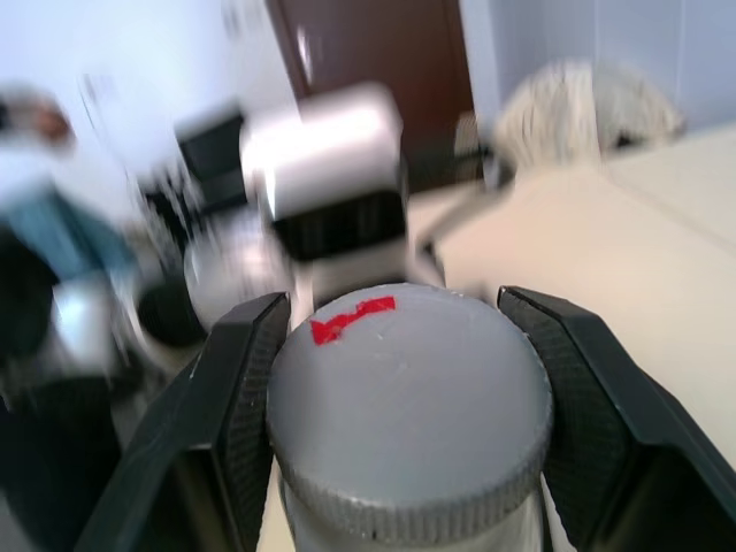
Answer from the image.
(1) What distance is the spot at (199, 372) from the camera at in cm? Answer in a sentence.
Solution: The camera is 6.9 cm from the spot at (199, 372).
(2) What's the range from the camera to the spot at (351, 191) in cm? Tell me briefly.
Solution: Around 12.8 cm.
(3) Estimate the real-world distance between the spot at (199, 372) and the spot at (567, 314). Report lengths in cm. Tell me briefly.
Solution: approx 6.2 cm
